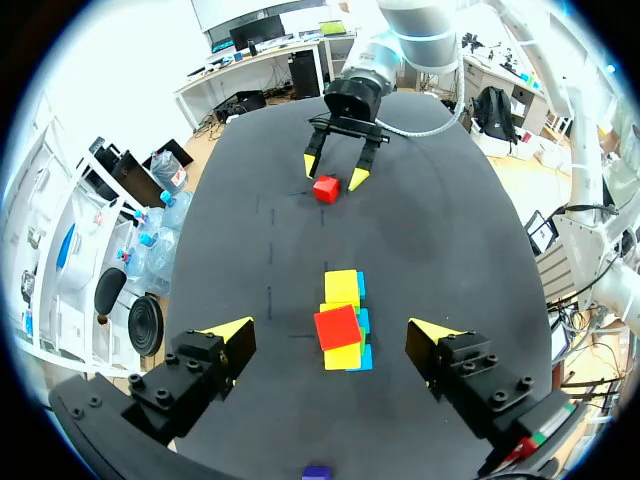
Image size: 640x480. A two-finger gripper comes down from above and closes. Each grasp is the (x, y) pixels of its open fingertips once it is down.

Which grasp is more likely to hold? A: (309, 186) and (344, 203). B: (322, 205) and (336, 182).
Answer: B

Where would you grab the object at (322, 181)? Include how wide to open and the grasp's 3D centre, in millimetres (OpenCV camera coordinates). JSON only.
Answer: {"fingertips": [[322, 206], [340, 183]], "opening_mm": 55, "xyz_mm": [3, -83, 342]}

